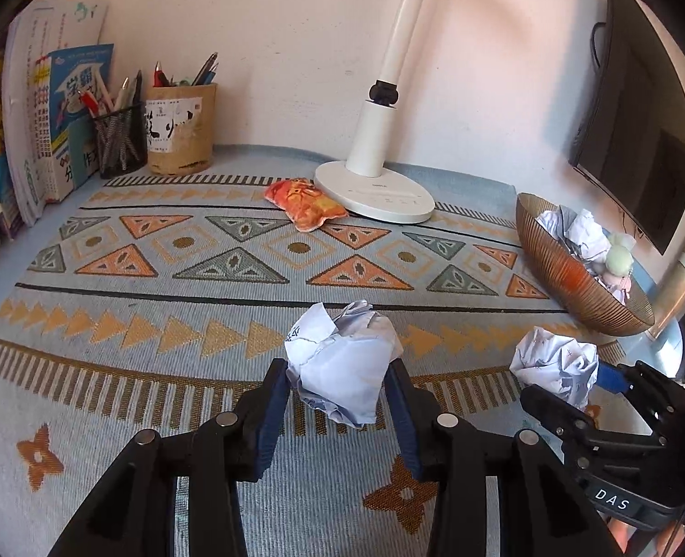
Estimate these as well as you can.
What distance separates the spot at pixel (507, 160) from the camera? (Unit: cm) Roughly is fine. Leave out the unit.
44
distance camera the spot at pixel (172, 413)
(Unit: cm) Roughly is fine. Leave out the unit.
11
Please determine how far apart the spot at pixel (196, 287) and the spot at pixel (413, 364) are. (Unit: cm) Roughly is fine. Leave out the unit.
15
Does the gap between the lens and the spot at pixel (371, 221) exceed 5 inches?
Yes.
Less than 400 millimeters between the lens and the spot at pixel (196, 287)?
Yes.
